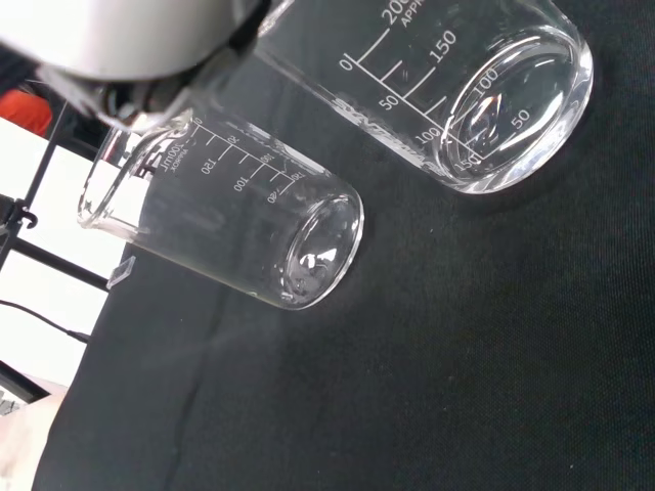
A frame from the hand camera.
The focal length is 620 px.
(1) Let me know the depth of the spot at pixel (304, 297). In millimeters, please.
Solution: From where the picture was taken, the spot at pixel (304, 297) is about 266 millimeters away.
(2) Let me know the depth of the spot at pixel (278, 122). In millimeters, please.
Solution: From where the picture was taken, the spot at pixel (278, 122) is about 385 millimeters away.
(3) Let me know the depth of the spot at pixel (301, 257). In millimeters, please.
Solution: From where the picture was taken, the spot at pixel (301, 257) is about 274 millimeters away.
(4) Let me know the depth of the spot at pixel (400, 189). In millimeters, please.
Solution: From where the picture was taken, the spot at pixel (400, 189) is about 247 millimeters away.
(5) Let me know the depth of the spot at pixel (0, 234). In millimeters, please.
Solution: From where the picture was taken, the spot at pixel (0, 234) is about 733 millimeters away.
(6) Let me know the depth of the spot at pixel (296, 368). In millimeters, please.
Solution: From where the picture was taken, the spot at pixel (296, 368) is about 251 millimeters away.
